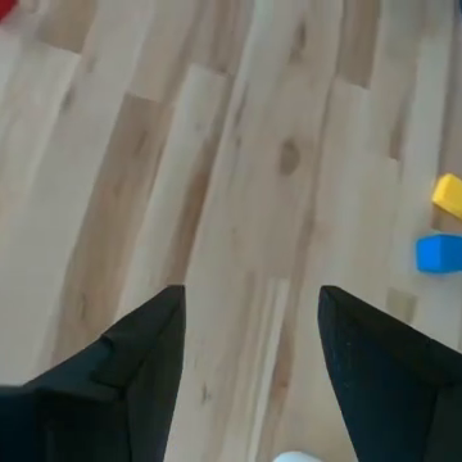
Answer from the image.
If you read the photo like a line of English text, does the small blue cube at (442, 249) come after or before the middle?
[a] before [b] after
[b]

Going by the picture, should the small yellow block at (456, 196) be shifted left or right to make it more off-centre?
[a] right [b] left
[a]

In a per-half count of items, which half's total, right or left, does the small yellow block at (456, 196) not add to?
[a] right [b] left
[b]

